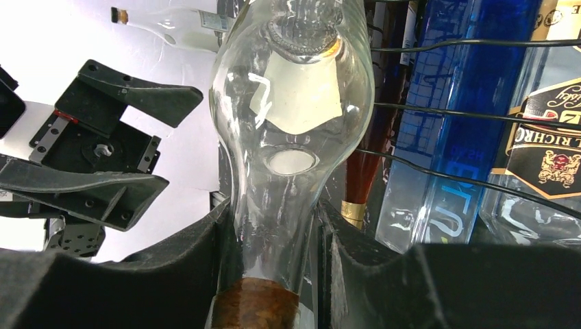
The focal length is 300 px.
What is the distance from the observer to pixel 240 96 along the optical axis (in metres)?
0.10

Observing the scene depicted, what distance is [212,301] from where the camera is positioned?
0.09 m

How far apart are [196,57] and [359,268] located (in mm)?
871

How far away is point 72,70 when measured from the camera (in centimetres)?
66.5

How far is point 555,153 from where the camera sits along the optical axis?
6.78 inches

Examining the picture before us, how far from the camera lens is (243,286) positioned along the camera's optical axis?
0.331 feet

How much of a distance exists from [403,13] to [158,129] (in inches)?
26.55

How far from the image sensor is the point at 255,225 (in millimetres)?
106

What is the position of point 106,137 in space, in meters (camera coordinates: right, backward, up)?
(-0.177, -0.282, 0.029)

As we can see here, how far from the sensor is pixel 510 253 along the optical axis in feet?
0.11

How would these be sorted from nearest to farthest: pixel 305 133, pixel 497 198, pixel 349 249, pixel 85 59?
1. pixel 349 249
2. pixel 305 133
3. pixel 497 198
4. pixel 85 59

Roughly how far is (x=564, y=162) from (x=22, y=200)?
46.1 centimetres

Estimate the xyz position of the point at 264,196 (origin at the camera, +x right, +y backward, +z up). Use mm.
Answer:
(-9, -105, -10)

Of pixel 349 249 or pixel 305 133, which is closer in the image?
pixel 349 249

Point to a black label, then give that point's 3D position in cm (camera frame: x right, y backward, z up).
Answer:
(548,157), at (15.3, -17.4, 0.6)

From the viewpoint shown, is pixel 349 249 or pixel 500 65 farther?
pixel 500 65

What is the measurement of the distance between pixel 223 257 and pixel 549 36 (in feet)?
0.72

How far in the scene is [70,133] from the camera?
26.5cm
